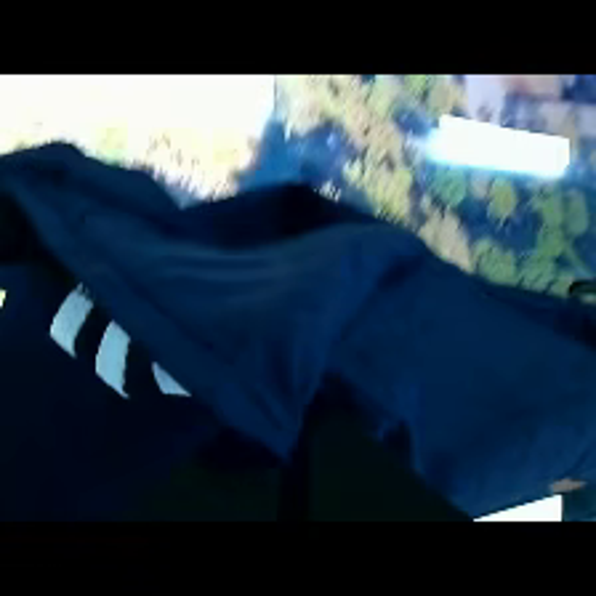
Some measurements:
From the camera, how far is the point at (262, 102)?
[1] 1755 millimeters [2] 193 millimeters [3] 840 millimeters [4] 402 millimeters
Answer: 4
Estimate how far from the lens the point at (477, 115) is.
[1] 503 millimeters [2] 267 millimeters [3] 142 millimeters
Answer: 1
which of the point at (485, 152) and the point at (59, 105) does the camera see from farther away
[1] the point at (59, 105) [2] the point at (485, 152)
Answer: 2
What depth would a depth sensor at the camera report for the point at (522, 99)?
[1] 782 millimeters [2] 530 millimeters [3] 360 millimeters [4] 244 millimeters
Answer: 2
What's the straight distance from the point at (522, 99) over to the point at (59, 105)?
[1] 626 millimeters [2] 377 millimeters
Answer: 2
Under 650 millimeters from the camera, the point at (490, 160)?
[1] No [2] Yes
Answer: 2
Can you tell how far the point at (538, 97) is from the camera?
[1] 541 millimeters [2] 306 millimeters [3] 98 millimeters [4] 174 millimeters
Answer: 1
